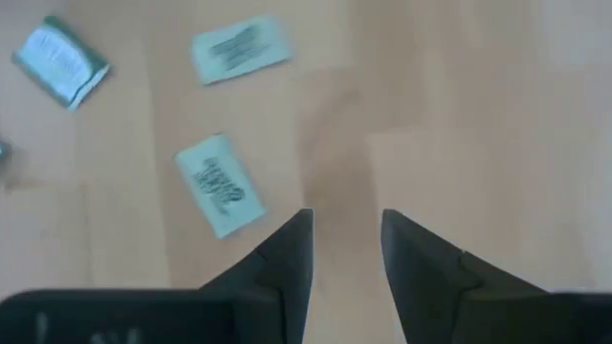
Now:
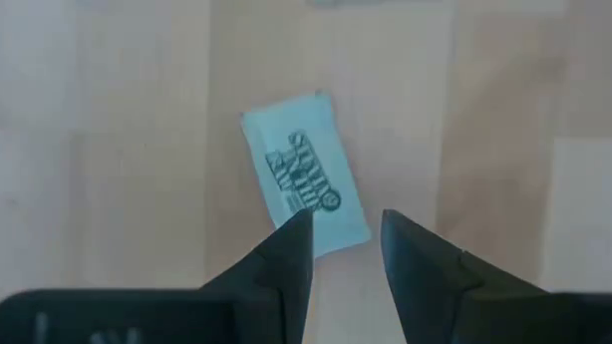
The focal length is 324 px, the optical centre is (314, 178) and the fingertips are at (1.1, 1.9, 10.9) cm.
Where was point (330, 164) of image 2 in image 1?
[233, 173]
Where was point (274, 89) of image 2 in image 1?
[192, 137]
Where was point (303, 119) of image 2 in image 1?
[211, 150]
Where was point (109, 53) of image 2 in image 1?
[95, 133]
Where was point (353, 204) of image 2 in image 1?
[250, 194]
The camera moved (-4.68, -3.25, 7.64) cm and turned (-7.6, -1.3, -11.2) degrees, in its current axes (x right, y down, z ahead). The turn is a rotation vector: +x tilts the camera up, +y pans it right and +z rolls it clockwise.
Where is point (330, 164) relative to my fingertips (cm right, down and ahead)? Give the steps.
Same point in image 1: (233, 173)
Lens distortion: small
With the camera's turn undone = (233, 173) rotated by (7.6, 1.3, 11.2) degrees = (246, 115)
Disparity in x = 246 - 330 = -84 px
Pixels from centre = 246 - 314 = -68 px
Depth = (focal length * move right - pixels from centre * move ahead) / disparity = (324 * (-4.68) - (-68) * 7.64) / (-84) = (-1516.32 - (-519.52)) / (-84) = -996.8 / (-84) = 11.9 cm
Right of the camera = (x - centre x) * depth / focal length = (330 - 314) * 11.9 / 324 = 0.6 cm
Down from the camera = (y - centre y) * depth / focal length = (164 - 178) * 11.9 / 324 = -0.5 cm
From the fingertips = (right, down, depth) - fingertips = (0.6, -0.5, 11.9) - (1.1, 1.9, 10.9) = (-0.5, -2.4, 1.0) cm
Between the fingers? no
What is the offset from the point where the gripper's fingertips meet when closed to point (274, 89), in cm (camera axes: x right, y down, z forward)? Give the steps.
Same point in image 1: (192, 137)
Lens distortion: small
With the camera's turn undone = (192, 137) rotated by (7.6, 1.3, 11.2) degrees = (211, 70)
Disparity in x = 211 - 274 = -63 px
Pixels from centre = 211 - 314 = -103 px
Depth = (focal length * move right - pixels from centre * move ahead) / disparity = (324 * (-4.68) - (-103) * 7.64) / (-63) = (-1516.32 - (-786.92)) / (-63) = -729.4 / (-63) = 11.6 cm
Right of the camera = (x - centre x) * depth / focal length = (274 - 314) * 11.6 / 324 = -1.4 cm
Down from the camera = (y - centre y) * depth / focal length = (89 - 178) * 11.6 / 324 = -3.2 cm
From the fingertips = (right, down, depth) - fingertips = (-1.4, -3.2, 11.6) - (1.1, 1.9, 10.9) = (-2.5, -5.1, 0.7) cm
Between the fingers? no
